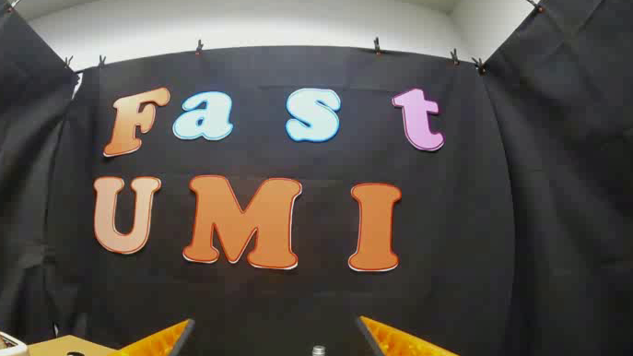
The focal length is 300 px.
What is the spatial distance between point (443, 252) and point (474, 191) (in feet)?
0.96

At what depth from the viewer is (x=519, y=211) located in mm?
965

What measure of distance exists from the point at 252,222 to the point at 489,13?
250.2cm

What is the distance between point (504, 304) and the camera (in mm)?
841

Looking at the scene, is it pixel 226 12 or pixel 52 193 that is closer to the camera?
pixel 52 193

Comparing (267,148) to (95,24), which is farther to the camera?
(95,24)

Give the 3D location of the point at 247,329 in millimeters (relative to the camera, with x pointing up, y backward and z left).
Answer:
(-535, -805, 201)

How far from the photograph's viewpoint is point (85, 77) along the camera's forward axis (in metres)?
1.25

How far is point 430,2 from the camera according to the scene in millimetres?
2162

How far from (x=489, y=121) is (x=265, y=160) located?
97.4 centimetres

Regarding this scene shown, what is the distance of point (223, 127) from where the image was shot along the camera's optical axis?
107.8 cm

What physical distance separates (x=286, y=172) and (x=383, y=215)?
1.186ft

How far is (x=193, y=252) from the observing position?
886mm

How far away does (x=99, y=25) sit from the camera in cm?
162.1

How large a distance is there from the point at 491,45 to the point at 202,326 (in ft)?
8.47

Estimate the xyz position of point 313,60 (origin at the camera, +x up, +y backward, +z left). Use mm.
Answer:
(607, -1270, -2)

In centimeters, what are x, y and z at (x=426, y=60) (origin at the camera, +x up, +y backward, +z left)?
(66.8, -133.0, -55.7)

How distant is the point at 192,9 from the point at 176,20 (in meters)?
0.19

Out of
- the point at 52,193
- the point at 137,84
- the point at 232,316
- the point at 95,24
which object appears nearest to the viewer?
the point at 232,316

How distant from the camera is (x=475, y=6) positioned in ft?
6.24

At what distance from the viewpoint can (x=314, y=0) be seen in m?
1.93

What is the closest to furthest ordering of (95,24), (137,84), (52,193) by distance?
(52,193), (137,84), (95,24)
